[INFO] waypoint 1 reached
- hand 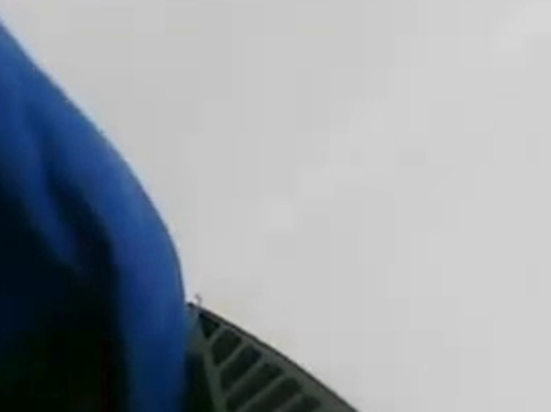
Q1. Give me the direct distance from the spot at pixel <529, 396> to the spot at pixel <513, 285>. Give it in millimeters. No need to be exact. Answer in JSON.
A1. {"result_mm": 46}

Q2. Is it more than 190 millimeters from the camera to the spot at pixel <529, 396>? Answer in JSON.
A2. {"result": true}

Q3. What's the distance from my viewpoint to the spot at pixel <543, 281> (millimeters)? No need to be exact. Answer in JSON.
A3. {"result_mm": 360}

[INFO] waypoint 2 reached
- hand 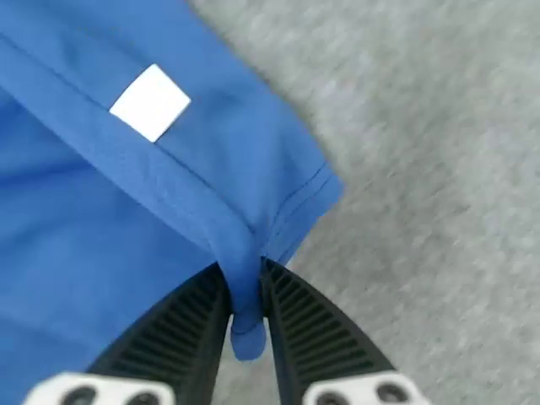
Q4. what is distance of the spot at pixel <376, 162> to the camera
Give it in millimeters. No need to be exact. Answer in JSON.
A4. {"result_mm": 216}

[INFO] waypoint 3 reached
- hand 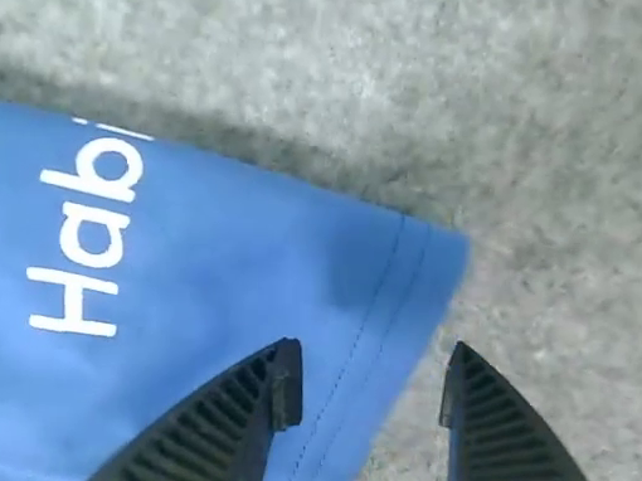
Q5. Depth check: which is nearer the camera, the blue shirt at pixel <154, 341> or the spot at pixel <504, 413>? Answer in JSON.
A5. {"result": "spot at pixel <504, 413>"}

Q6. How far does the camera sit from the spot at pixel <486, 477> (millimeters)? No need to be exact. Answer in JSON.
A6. {"result_mm": 87}

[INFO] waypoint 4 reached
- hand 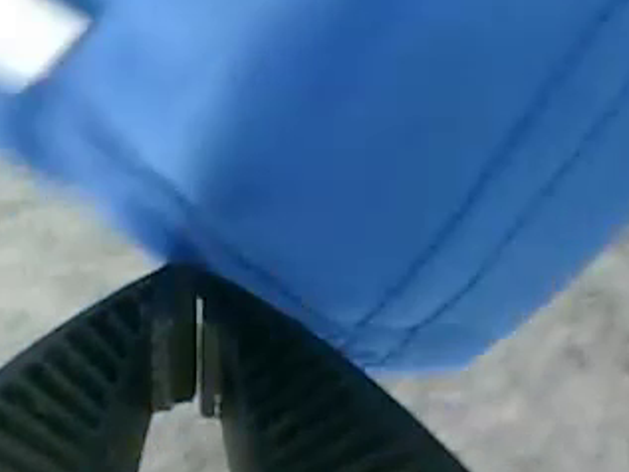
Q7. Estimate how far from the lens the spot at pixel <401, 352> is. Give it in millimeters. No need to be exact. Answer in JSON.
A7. {"result_mm": 141}

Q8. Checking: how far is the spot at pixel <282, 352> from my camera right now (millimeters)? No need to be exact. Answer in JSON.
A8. {"result_mm": 114}

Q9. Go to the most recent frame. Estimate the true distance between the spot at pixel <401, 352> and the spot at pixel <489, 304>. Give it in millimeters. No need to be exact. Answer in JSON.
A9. {"result_mm": 16}

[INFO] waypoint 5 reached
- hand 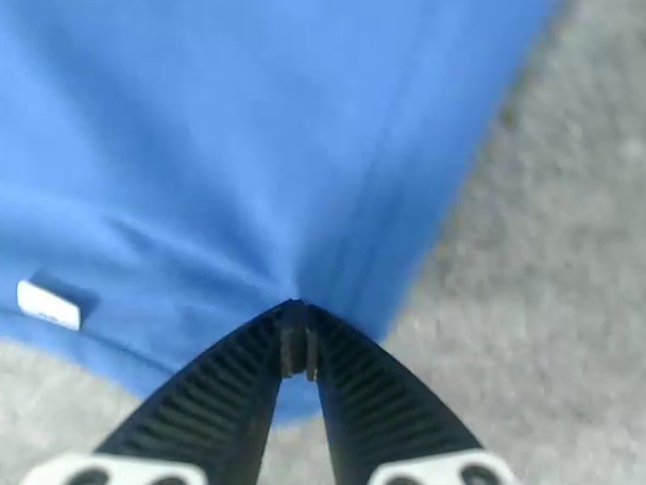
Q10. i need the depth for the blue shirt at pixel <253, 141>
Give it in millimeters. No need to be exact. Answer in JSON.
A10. {"result_mm": 109}

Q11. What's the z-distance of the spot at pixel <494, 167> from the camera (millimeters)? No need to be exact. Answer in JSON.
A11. {"result_mm": 106}

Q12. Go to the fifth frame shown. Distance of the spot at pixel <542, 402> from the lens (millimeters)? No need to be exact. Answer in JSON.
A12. {"result_mm": 145}

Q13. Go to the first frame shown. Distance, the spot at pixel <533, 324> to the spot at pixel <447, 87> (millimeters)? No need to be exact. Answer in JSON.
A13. {"result_mm": 99}

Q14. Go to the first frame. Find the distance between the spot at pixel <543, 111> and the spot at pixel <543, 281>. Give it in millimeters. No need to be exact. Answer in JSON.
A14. {"result_mm": 65}

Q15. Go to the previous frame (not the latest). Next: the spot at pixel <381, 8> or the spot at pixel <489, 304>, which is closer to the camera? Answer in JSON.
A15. {"result": "spot at pixel <381, 8>"}

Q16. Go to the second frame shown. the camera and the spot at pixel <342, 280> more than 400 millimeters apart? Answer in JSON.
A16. {"result": false}

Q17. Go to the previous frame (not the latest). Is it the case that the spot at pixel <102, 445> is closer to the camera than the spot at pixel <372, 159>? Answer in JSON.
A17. {"result": true}

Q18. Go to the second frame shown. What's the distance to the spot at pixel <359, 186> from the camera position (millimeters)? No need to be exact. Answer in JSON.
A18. {"result_mm": 215}

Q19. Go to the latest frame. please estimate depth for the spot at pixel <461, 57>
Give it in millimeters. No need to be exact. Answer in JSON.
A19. {"result_mm": 95}

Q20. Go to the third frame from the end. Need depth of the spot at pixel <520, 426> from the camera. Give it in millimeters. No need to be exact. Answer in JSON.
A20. {"result_mm": 98}

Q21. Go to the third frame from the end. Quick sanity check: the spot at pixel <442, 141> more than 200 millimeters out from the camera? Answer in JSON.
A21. {"result": false}

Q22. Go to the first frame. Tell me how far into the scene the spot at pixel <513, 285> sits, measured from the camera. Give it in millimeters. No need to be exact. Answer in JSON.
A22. {"result_mm": 358}

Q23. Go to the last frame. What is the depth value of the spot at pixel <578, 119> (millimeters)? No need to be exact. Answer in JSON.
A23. {"result_mm": 99}

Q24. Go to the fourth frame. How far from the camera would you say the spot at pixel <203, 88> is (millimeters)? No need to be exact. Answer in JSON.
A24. {"result_mm": 115}

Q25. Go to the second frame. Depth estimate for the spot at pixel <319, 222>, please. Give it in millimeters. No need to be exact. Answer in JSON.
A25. {"result_mm": 209}

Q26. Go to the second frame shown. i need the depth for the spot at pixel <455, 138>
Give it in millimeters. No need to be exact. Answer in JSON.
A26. {"result_mm": 230}

